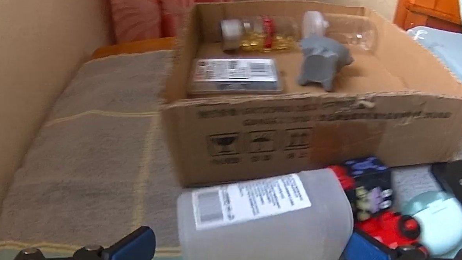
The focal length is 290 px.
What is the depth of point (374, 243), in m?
0.11
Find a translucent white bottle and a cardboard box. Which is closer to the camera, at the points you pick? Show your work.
Translucent white bottle: at (288, 226), depth ≈ 13.1 cm
Cardboard box: at (397, 105), depth ≈ 17.7 cm
Depths: 13.1 < 17.7
Closer to the camera: translucent white bottle
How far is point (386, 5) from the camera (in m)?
1.01
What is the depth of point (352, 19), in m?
0.35
